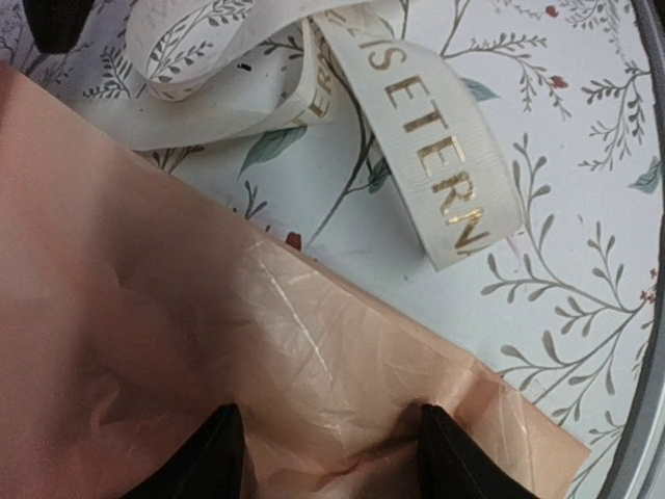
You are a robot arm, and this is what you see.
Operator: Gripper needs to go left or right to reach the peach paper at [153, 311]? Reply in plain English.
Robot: Going by the photo, left.
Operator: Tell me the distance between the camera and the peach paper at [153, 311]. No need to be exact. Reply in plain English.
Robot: 0.08 metres.
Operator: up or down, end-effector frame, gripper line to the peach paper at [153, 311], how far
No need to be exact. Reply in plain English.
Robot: Go 0.04 metres up.
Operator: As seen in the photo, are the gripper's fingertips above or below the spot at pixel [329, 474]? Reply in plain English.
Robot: The gripper's fingertips appear above the spot at pixel [329, 474] in the photo.
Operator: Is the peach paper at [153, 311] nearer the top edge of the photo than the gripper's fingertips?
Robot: Yes.
